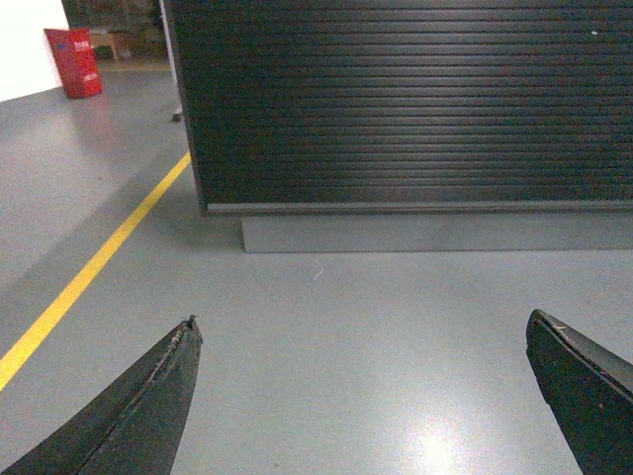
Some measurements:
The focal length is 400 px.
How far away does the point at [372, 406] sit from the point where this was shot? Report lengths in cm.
It's roughly 75.1cm from the lens.

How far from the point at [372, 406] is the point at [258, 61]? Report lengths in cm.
roughly 77.2cm

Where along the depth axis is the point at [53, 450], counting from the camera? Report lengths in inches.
Depth: 2.5in.

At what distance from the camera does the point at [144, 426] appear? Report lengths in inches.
3.0in from the camera.

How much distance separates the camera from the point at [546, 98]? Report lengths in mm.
Around 932mm.

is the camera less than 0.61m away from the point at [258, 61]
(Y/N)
N

